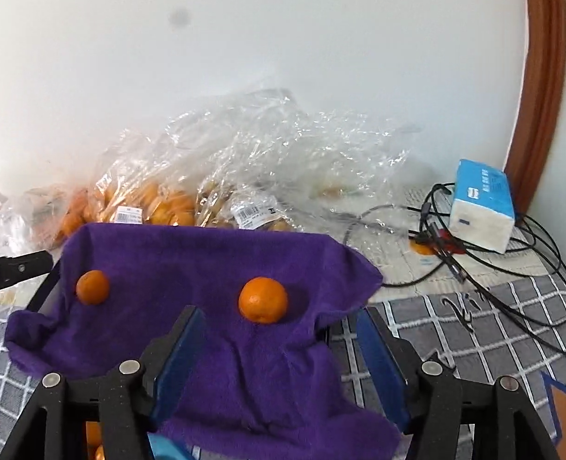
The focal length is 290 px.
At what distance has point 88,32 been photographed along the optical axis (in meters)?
0.277

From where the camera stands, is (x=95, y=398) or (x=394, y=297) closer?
(x=95, y=398)

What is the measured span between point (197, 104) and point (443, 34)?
0.371 metres

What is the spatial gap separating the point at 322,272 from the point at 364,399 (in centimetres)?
11.9

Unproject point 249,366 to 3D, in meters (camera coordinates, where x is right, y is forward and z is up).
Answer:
(-0.027, 0.213, -0.111)

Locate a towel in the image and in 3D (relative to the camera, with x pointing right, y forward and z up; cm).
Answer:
[275,386], at (-0.6, 19.9, -12.2)

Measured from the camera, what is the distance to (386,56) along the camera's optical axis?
0.322 meters

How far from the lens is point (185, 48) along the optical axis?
317mm

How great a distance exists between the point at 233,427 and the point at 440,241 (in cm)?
29.4

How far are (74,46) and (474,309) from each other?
642 mm

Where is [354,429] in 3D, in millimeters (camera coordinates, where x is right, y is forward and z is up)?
(45, 143, -124)

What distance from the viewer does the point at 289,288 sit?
272mm

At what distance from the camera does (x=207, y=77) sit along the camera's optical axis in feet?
1.131

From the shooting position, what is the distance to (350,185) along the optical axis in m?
0.353

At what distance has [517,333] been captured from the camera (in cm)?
20.6

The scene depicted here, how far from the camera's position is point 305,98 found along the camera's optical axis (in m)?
0.365

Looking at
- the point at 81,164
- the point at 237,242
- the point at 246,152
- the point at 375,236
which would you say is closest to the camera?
the point at 237,242

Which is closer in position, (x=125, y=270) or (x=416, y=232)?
(x=125, y=270)
